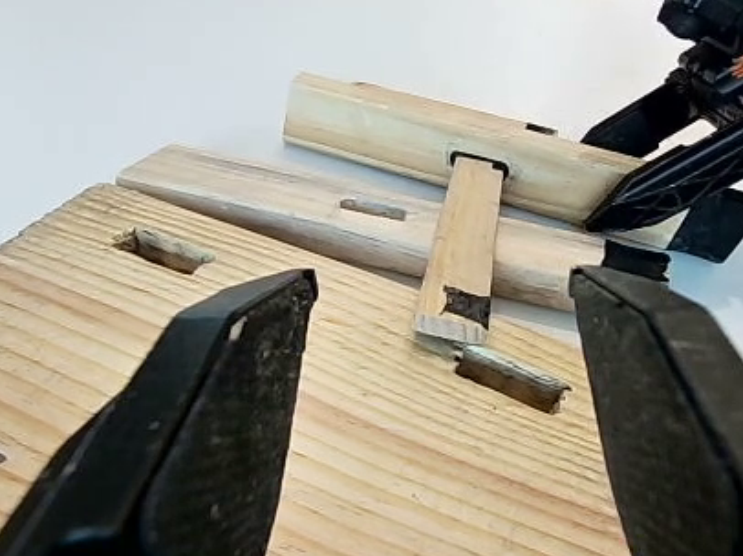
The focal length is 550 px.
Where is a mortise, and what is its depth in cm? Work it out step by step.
Location: (163, 249)
Endpoints: (122, 236), (202, 262)
Apparent size = sqrt((202 - 122)^2 + (262 - 236)^2) = 84 px
Physical size: about 3.4 cm
Distance = focal length * physical size / apparent size = 550 * 3.4 / 84 = 22.3 cm
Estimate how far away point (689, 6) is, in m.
0.227
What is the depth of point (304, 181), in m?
0.261
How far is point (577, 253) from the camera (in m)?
0.245
